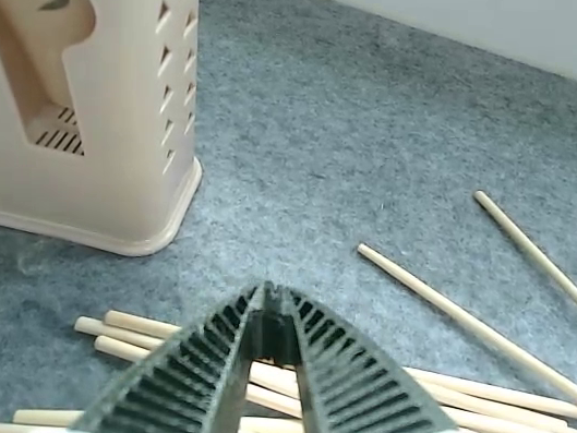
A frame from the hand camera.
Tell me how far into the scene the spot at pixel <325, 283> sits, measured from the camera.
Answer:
9.2 inches
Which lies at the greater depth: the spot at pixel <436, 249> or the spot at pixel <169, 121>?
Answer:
the spot at pixel <436, 249>
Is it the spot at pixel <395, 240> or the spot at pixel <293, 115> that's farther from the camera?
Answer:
the spot at pixel <293, 115>
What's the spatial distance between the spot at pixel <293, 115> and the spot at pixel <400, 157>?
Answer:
2.9 inches
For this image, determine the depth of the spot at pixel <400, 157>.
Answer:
11.8 inches
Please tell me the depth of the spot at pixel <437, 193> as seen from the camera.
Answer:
11.2 inches
